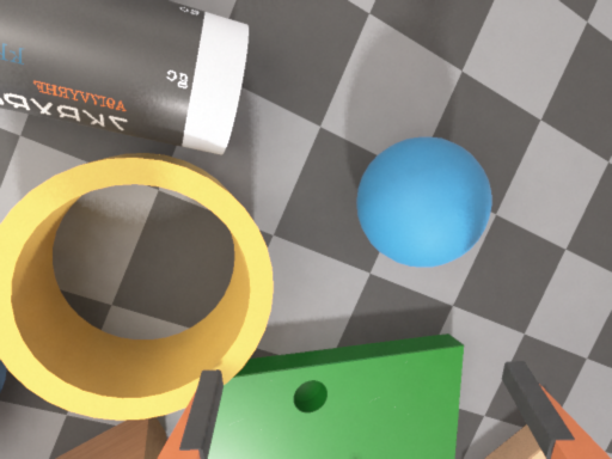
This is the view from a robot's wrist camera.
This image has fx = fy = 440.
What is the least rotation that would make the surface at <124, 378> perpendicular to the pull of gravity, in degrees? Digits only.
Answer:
90
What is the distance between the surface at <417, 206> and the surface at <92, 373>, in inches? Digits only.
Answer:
5.4
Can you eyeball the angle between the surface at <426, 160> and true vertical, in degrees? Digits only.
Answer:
40
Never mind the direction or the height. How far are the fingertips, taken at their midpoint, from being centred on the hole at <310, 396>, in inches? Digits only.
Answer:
1.6
